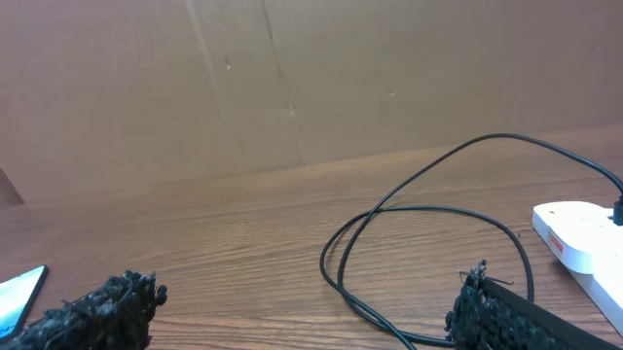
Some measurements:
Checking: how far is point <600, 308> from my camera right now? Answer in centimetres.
Roughly 25.5 centimetres.

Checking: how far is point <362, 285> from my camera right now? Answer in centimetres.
Roughly 33.7 centimetres.

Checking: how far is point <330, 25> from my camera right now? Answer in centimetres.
Roughly 53.8 centimetres.

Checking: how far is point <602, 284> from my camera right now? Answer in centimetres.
Roughly 24.9 centimetres.

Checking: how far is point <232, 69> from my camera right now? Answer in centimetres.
Roughly 60.3 centimetres.

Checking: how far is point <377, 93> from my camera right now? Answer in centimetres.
Roughly 57.5 centimetres.

